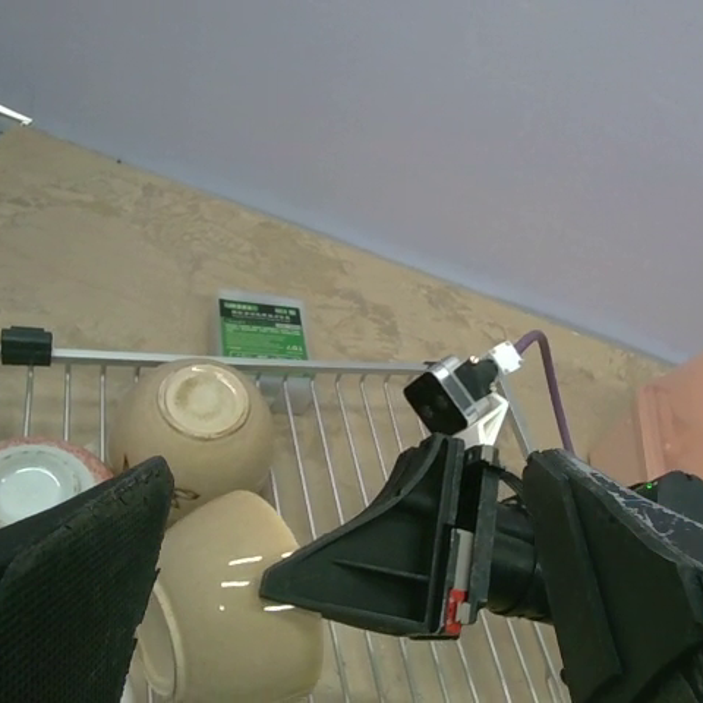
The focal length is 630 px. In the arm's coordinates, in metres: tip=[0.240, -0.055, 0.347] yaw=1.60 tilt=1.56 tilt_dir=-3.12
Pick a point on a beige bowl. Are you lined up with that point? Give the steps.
Beige bowl: pixel (229, 645)
Where the gripper would land, going straight down: (209, 671)
Error right in the picture: about 0.005 m
Error up in the picture: about 0.010 m
Picture right, in the arm's axes = (cos(yaw), sin(yaw)) = (cos(1.60), sin(1.60)) = (-0.029, 1.000)
Picture up, in the arm's axes = (-sin(yaw), cos(yaw)) = (-1.000, -0.029)
Move = error right * picture right + error up * picture up = 0.005 * (-0.029, 1.000) + 0.010 * (-1.000, -0.029) = (-0.010, 0.005) m
New position = tip + move = (0.240, -0.055) + (-0.010, 0.005) = (0.230, -0.050) m
Distance to move = sqrt((-0.010)^2 + 0.005^2) = 0.011 m
Lined up (within 0.02 m)? 0.011 < 0.02, so yes
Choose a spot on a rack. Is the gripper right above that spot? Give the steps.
Rack: pixel (344, 435)
Where the gripper would land, going straight down: (209, 671)
Error right in the picture: about 0.105 m
Error up in the picture: about 0.250 m
Picture right, in the arm's axes = (cos(yaw), sin(yaw)) = (cos(1.60), sin(1.60)) = (-0.029, 1.000)
Picture up, in the arm's axes = (-sin(yaw), cos(yaw)) = (-1.000, -0.029)
Move = error right * picture right + error up * picture up = 0.105 * (-0.029, 1.000) + 0.250 * (-1.000, -0.029) = (-0.253, 0.098) m
New position = tip + move = (0.240, -0.055) + (-0.253, 0.098) = (-0.013, 0.043) m
Distance to move = sqrt((-0.253)^2 + 0.098^2) = 0.271 m
Lined up (within 0.02 m)? 0.271 >= 0.02, so no
